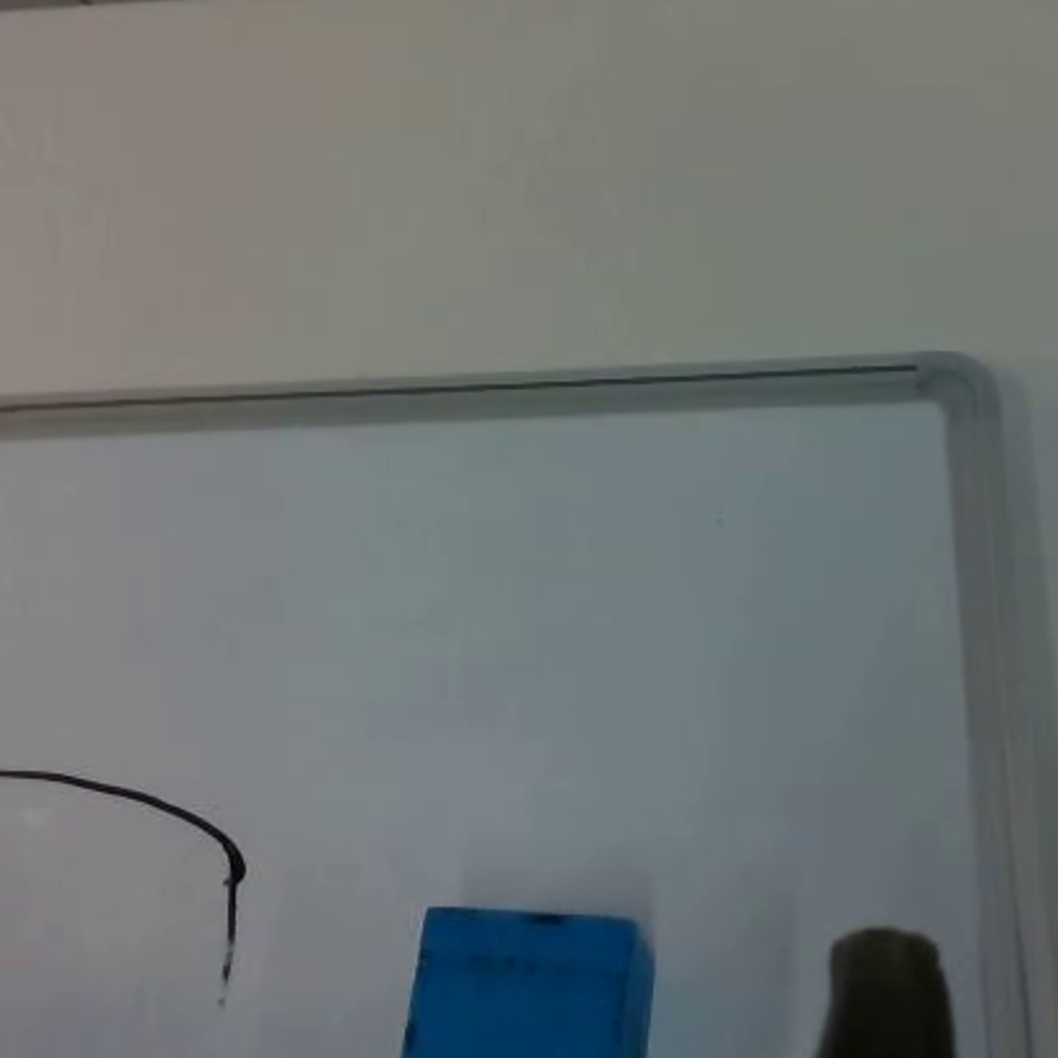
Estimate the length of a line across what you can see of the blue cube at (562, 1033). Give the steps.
Real size ≈ 5.8 cm
Edge pixels: (407, 1021), (647, 1041)
Size in the image = sqrt((647 - 407)^2 + (1041 - 1021)^2) = 241 px
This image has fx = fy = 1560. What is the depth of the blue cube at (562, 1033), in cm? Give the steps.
Depth = focal length * real size / size in the image = 1560 * 5.8 / 241 = 37.5 cm
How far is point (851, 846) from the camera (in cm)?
42.1
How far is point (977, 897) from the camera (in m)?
0.413
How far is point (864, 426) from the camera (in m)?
0.480
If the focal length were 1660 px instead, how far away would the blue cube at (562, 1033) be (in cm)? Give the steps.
Depth = focal length * real size / size in the image = 1660 * 5.8 / 241 = 40.0 cm
